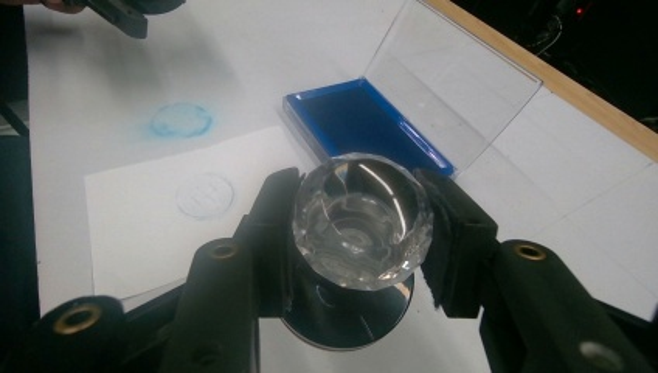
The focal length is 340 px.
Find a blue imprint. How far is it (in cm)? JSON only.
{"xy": [182, 120], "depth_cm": 28.1}
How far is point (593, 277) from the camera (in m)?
0.23
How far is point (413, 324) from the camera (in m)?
0.20
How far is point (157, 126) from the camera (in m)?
0.27
